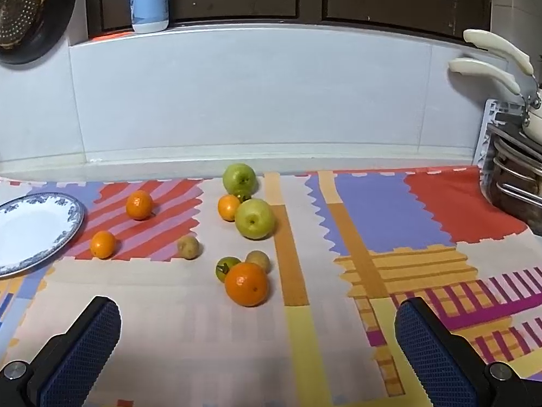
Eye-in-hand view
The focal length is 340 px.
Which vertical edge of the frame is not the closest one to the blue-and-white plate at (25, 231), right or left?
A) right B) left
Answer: A) right
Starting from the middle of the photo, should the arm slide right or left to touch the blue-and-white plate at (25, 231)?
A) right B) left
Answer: B) left
